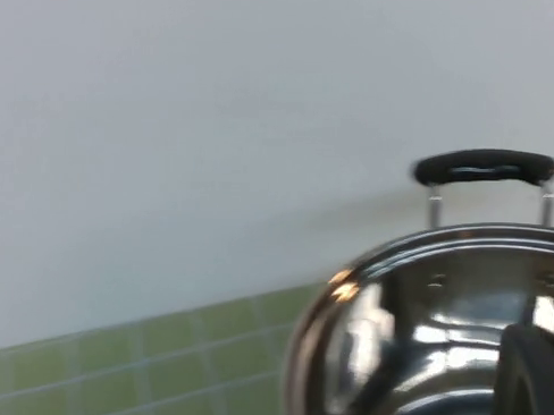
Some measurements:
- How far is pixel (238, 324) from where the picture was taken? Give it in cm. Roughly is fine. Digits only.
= 55
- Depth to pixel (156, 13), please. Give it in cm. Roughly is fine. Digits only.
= 41
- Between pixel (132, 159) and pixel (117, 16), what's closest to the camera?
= pixel (117, 16)
